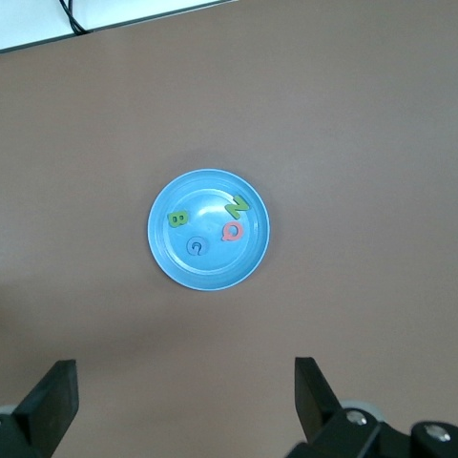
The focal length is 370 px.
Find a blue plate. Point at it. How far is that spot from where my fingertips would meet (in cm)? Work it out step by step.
Where the fingertips would meet: pixel (185, 364), depth ≈ 16.4 cm
Blue plate: pixel (175, 262), depth ≈ 61.4 cm
Forward = object depth - fingertip depth = 61.4 - 16.4 = 45.0 cm
Right of the fingertips ≈ -4.7 cm
Down from the fingertips ≈ -0.6 cm
Straight-line distance = √(forward² + right² + down²) = √(45.0² + (-4.7)² + (-0.6)²) = 45.2 cm
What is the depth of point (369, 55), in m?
0.62
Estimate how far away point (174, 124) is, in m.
0.62
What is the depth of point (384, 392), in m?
0.63
